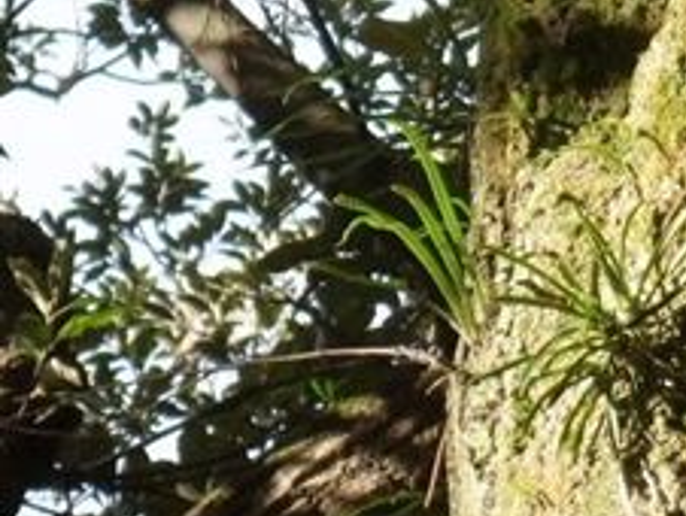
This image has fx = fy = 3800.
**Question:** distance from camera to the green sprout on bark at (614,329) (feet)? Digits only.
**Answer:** 11.0

